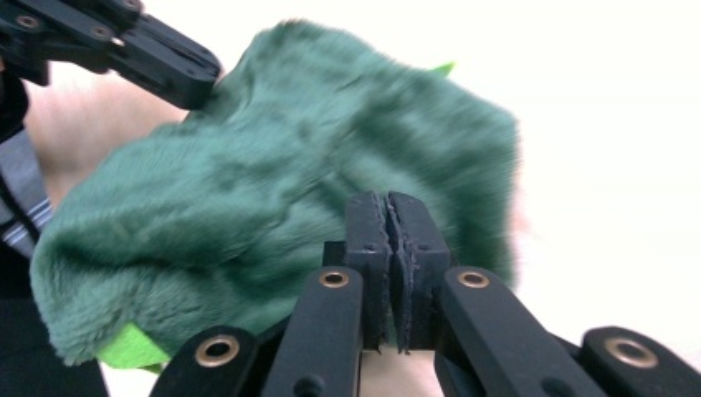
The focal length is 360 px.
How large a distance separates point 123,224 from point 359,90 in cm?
10.5

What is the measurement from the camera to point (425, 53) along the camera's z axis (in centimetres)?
22.3

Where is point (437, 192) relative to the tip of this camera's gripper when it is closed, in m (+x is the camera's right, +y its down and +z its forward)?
(0.024, -0.009, 0.023)

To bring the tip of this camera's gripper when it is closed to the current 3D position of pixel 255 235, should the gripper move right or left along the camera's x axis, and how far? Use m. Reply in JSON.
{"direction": "left", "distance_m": 0.044}

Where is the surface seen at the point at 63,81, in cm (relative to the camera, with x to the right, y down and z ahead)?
(-24.7, -10.0, 30.8)

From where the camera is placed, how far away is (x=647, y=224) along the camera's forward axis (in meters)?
0.140

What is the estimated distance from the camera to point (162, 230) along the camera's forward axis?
133mm

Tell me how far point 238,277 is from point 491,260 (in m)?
0.091

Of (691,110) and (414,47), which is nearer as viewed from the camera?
(691,110)

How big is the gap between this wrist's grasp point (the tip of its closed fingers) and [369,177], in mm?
30

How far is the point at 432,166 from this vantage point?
133 mm

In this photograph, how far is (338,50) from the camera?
165 millimetres

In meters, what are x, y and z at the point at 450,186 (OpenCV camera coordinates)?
(0.037, -0.004, 0.132)

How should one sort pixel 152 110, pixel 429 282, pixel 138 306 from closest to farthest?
pixel 429 282
pixel 138 306
pixel 152 110

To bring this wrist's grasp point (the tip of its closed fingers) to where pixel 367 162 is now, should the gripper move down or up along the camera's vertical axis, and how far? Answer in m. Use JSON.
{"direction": "up", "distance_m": 0.020}

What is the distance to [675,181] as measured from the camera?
146 millimetres

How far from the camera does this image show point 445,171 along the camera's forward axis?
0.131 m

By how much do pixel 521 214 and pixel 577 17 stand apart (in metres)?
0.141

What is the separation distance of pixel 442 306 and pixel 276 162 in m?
0.102

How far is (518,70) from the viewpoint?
19.8 cm

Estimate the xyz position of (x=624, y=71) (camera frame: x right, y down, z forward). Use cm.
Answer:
(14.0, -6.4, 18.2)

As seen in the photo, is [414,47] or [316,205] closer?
[316,205]

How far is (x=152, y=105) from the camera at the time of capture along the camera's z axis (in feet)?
0.855

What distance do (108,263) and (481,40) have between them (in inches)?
8.77

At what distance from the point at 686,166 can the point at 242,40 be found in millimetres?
280

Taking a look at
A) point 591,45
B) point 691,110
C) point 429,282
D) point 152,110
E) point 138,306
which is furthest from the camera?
point 152,110

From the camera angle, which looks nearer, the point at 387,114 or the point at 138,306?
the point at 138,306
